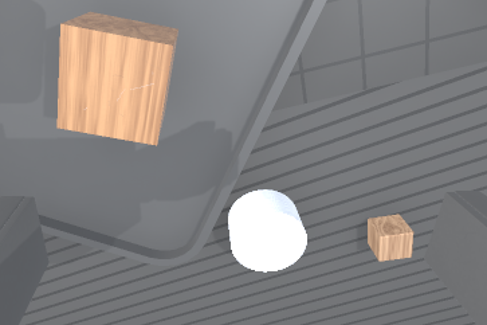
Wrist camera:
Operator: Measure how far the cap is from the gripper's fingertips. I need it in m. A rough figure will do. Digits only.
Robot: 0.14
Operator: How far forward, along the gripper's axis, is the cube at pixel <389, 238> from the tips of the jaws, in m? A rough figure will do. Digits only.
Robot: 0.11
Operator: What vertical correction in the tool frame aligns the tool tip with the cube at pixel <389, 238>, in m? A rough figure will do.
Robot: 0.09 down
